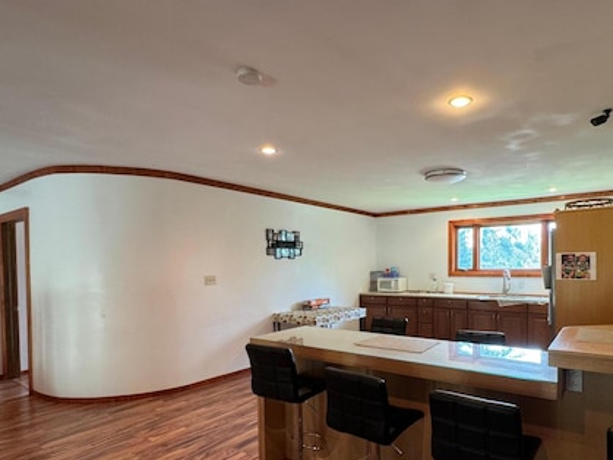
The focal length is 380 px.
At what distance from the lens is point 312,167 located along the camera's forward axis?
422cm

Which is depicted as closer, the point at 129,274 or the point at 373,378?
the point at 373,378

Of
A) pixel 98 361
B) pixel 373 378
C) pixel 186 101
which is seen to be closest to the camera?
pixel 373 378

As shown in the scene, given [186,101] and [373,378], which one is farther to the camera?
[186,101]

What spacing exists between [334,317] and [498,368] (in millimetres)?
4027

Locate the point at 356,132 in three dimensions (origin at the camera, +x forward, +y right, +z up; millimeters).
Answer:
(3106, 420, 744)

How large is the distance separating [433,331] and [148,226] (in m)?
4.48

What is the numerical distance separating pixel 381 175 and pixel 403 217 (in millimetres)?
2991

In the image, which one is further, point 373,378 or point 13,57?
point 13,57

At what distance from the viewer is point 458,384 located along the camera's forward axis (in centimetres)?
183

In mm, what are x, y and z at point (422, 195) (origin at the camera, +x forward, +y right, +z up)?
(5611, 1752, 488)

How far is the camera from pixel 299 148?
141 inches

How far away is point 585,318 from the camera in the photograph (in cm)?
241

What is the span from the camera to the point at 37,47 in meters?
2.15

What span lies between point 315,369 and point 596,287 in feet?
6.77

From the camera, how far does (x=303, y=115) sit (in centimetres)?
279

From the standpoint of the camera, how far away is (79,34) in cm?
200

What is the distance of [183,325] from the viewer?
4661 mm

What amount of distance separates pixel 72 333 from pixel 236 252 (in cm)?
195

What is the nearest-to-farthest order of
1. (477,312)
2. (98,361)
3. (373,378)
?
(373,378) → (98,361) → (477,312)

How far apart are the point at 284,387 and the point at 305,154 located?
2209 mm

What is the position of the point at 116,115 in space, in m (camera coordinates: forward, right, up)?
(3.01, -1.27, 0.76)

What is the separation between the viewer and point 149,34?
1.96 m
